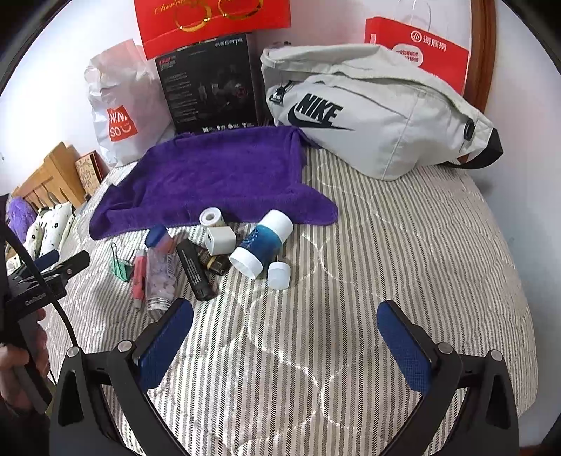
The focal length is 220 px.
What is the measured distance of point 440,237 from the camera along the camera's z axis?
0.25 meters

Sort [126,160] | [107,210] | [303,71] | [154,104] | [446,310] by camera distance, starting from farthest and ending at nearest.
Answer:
1. [126,160]
2. [154,104]
3. [303,71]
4. [107,210]
5. [446,310]

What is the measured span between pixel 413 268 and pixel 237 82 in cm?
45.3

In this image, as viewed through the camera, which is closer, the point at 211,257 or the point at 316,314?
the point at 316,314

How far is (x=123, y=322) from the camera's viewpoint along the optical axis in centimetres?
19.9

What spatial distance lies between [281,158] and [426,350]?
354mm

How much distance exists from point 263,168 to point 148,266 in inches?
9.25

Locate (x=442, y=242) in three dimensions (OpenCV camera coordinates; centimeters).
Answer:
(21.7, 0.6, 24.0)

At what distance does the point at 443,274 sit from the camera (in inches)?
8.41

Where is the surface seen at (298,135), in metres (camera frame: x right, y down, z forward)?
(0.024, -0.179, 0.348)

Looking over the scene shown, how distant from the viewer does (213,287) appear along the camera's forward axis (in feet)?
0.75

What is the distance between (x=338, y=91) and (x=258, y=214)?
232mm

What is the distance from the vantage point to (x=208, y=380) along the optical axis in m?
0.17

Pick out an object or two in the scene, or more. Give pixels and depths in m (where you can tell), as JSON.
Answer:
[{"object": "black box", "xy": [210, 91], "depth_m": 0.363}, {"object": "white Miniso bag", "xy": [116, 116]}, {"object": "striped bed", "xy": [386, 246], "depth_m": 0.244}, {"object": "purple towel", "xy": [217, 172], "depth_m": 0.349}, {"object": "grey Nike bag", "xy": [379, 116], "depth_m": 0.240}]

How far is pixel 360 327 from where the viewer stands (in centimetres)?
19.0

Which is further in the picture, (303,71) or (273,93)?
(273,93)

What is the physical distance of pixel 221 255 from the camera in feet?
0.79

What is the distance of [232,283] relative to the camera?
0.754 ft
